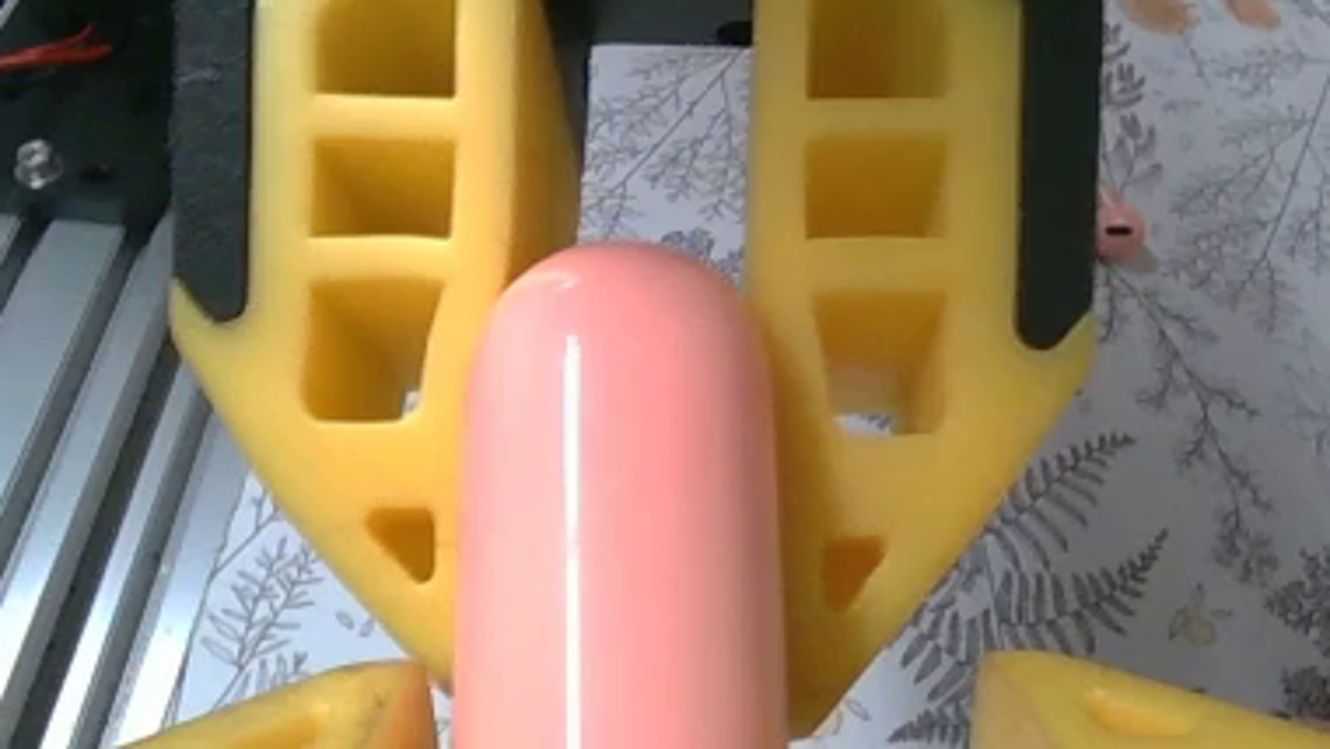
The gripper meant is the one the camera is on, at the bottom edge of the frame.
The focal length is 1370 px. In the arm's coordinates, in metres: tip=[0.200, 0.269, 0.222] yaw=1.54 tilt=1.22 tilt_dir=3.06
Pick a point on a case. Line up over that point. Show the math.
Case: pixel (610, 624)
Going straight down, the gripper lands at: (706, 722)
Error right in the image ≈ -0.007 m
Error up in the image ≈ -0.001 m
Image right, in the arm's axes = (cos(yaw), sin(yaw)) = (cos(1.54), sin(1.54)) = (0.031, 1.000)
Image up, in the arm's axes = (-sin(yaw), cos(yaw)) = (-1.000, 0.031)
Move = error right · image right + error up · image up = -0.007 · (0.031, 1.000) + (-0.001) · (-1.000, 0.031) = (0.001, -0.007) m
Target = tip + move = (0.200, 0.269) + (0.001, -0.007) = (0.201, 0.262) m
Distance to move = √(0.001² + (-0.007)²) = 0.007 m
Lined up before the move (within 0.02 m)? 0.007 < 0.02, so yes
